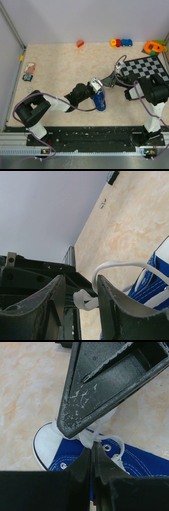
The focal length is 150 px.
Approach-axis distance from fingertips to the toe cap at (46, 443), please. A rough figure will do.
Answer:
4 centimeters
Is it a move to the right to line the TCP up with the toe cap at (46, 443)?
Answer:
no
